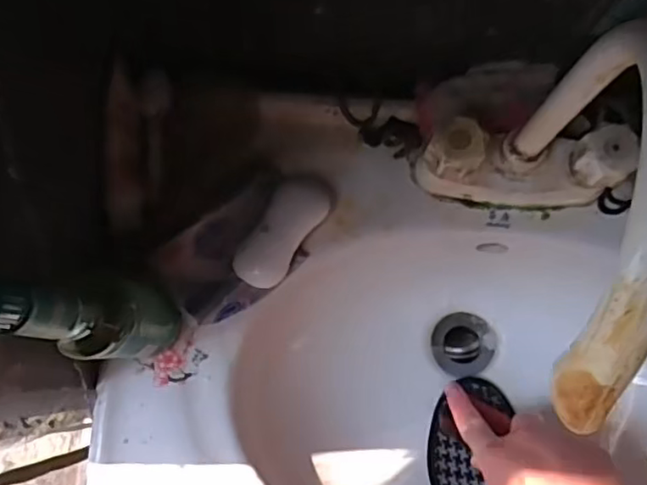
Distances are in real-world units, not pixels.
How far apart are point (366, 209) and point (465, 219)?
7.5 centimetres

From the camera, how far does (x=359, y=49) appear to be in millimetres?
430

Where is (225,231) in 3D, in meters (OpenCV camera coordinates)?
(-0.072, -0.008, 0.452)

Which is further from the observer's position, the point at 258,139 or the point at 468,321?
the point at 468,321

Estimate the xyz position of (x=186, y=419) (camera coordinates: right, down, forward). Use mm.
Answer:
(-101, 130, 444)

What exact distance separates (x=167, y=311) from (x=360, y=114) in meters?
0.206

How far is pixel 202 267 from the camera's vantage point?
0.441 meters

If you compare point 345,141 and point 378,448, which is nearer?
point 345,141

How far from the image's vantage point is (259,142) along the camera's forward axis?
0.483m

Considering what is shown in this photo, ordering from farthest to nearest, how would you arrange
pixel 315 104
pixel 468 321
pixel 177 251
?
1. pixel 468 321
2. pixel 315 104
3. pixel 177 251

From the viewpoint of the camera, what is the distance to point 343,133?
476 millimetres

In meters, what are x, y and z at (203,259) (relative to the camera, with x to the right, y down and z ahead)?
(-0.087, 0.013, 0.443)

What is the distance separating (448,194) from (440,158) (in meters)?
0.057

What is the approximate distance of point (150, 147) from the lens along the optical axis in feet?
1.538

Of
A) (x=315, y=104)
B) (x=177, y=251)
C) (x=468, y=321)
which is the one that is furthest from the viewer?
(x=468, y=321)

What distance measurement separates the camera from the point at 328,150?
18.81 inches

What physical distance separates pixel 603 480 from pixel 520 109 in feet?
0.815

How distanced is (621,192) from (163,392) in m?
0.366

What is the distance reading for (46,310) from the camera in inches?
9.98

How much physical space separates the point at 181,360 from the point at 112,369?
52 mm

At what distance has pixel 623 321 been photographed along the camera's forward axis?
0.214 metres

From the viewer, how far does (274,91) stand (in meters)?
0.477
